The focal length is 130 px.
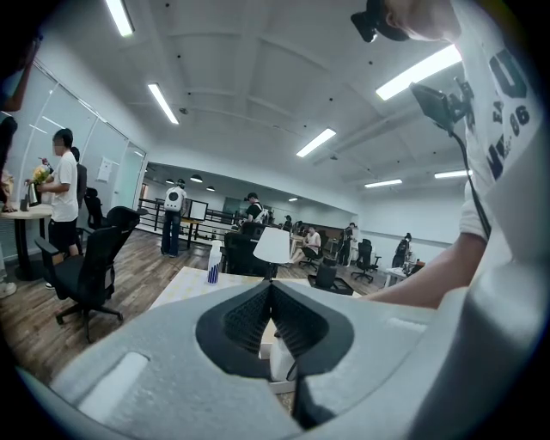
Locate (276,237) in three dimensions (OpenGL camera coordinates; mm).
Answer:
(25, -112, -729)

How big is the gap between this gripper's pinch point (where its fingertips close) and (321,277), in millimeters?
902

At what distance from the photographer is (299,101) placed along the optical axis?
86.88 inches

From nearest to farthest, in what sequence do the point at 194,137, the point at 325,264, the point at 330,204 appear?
the point at 325,264, the point at 194,137, the point at 330,204

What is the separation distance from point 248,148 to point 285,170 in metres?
1.361

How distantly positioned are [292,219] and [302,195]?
4.198ft

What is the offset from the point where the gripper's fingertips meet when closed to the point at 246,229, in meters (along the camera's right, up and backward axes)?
(-0.221, -0.039, -0.955)

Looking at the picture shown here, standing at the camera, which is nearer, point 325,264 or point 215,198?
point 325,264

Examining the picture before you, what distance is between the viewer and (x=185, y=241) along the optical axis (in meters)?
3.349

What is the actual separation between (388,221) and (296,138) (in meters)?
4.159

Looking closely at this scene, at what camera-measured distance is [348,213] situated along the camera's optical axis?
17.758ft

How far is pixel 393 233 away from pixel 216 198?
6461 millimetres

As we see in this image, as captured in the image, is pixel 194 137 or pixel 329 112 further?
pixel 194 137

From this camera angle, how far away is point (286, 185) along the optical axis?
13.396ft

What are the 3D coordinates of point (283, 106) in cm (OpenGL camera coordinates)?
(26.0, 255.4, -241.9)

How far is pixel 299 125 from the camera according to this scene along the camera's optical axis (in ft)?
9.520

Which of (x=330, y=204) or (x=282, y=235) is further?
(x=330, y=204)

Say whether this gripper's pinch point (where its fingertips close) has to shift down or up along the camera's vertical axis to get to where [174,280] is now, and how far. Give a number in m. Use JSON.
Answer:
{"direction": "down", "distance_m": 0.271}

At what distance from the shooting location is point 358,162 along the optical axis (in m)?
3.500

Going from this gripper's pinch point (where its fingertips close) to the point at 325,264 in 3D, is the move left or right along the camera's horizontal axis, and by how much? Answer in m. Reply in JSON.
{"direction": "right", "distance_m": 0.376}

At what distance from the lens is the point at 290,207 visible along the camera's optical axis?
5.164 meters

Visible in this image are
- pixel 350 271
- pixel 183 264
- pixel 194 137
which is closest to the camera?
pixel 183 264

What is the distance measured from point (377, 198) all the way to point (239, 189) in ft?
17.848

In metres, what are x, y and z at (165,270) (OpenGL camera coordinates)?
(-1.722, -0.851, -1.678)

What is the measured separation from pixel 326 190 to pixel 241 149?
10.516ft

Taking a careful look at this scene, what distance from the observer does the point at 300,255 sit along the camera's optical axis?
3373mm

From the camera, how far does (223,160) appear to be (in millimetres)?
3544
